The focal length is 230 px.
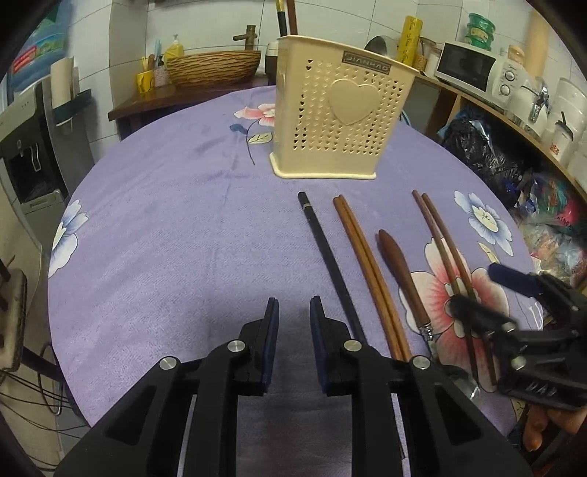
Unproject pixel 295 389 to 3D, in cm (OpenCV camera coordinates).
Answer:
(0.0, 8.2, 11.1)

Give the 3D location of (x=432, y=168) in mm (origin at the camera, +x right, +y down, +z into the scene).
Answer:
(253, -142, 339)

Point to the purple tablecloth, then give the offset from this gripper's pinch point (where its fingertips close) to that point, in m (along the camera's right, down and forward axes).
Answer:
(183, 239), offset (-0.091, -0.041, 0.038)

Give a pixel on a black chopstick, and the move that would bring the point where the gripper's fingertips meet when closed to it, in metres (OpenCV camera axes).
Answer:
[323,241], offset (0.024, -0.038, 0.051)

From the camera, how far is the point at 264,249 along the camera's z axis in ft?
0.570

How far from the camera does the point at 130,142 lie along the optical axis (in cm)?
27.8

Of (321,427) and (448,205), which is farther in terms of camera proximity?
(448,205)

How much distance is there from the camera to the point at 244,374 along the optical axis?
68 millimetres

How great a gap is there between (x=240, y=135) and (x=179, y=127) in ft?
0.419

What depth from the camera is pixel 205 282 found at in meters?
0.148

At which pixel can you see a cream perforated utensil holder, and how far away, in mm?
(341,121), 198 mm

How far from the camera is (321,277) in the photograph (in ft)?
0.537

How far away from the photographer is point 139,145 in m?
0.270

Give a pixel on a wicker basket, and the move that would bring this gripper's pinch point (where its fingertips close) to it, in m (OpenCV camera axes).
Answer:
(212, 68), offset (-0.274, -0.634, 0.414)

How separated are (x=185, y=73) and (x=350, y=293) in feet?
2.792

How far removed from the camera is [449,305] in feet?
0.522

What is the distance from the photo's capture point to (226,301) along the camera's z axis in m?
0.142

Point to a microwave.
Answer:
[473,68]

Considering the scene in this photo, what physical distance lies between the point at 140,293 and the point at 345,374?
144mm

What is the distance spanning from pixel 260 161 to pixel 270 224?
10.8 centimetres

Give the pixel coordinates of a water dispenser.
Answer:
(26,154)

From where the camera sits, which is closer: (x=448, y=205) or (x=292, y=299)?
(x=292, y=299)

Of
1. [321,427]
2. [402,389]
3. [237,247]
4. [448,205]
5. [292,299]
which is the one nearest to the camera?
[402,389]
